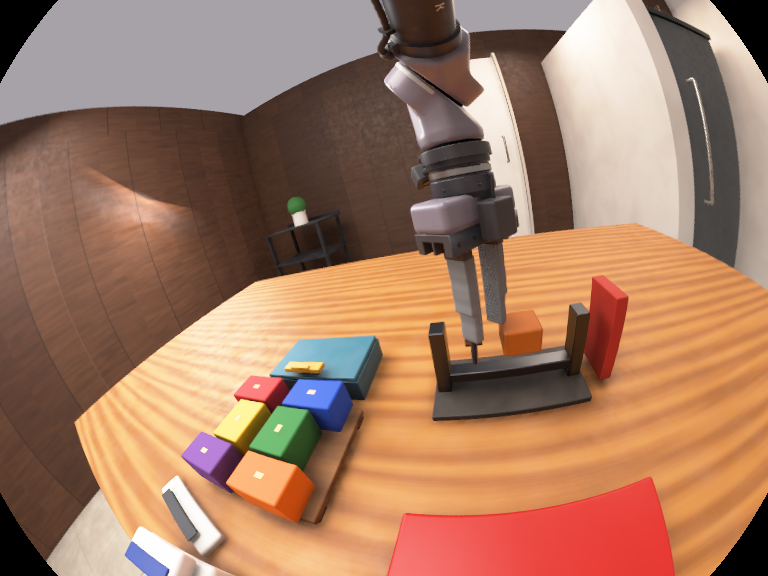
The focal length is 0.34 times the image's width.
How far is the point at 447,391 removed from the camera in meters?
0.344

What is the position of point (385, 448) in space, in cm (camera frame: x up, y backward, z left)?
(-20.3, -29.0, -0.2)

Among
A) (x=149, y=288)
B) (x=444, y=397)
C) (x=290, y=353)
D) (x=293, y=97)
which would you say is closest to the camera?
(x=444, y=397)

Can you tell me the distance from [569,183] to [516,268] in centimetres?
233.1

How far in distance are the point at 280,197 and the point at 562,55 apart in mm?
3416

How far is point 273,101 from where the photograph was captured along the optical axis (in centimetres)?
244.8

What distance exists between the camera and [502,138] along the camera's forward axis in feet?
6.567

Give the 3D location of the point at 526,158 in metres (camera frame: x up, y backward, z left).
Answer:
(1.304, -2.148, -1.435)

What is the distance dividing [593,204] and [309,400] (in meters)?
2.583

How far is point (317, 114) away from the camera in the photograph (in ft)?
7.997

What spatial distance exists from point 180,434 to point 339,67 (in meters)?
3.268

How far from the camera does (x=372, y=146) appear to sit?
8.137ft

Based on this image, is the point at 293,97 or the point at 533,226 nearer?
the point at 533,226

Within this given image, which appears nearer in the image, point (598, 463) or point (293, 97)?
point (598, 463)

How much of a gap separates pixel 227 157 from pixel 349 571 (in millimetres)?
3465

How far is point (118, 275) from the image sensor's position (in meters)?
1.276

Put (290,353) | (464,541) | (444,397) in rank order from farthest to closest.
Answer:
(290,353), (444,397), (464,541)

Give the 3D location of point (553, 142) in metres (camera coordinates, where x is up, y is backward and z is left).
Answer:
(1.481, -1.991, -1.725)

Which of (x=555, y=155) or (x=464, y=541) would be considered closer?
(x=464, y=541)

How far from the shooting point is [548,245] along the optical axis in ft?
2.682

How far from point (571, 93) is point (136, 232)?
387.6 cm

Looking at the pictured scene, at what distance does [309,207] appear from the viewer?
9.590ft

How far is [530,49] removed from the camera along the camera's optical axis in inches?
62.94
